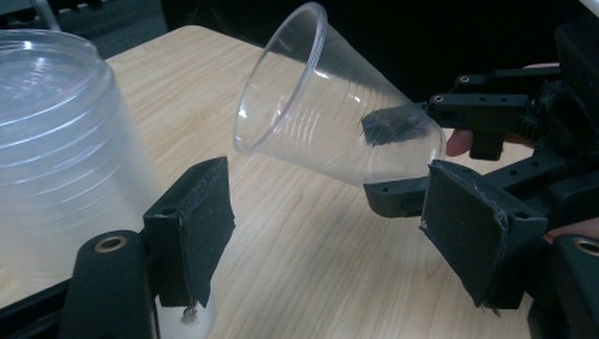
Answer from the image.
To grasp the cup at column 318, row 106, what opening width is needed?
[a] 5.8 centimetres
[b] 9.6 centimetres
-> [a]
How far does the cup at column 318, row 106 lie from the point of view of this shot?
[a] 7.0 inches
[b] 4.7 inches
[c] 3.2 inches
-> [b]
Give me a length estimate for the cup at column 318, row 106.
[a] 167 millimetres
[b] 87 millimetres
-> [b]
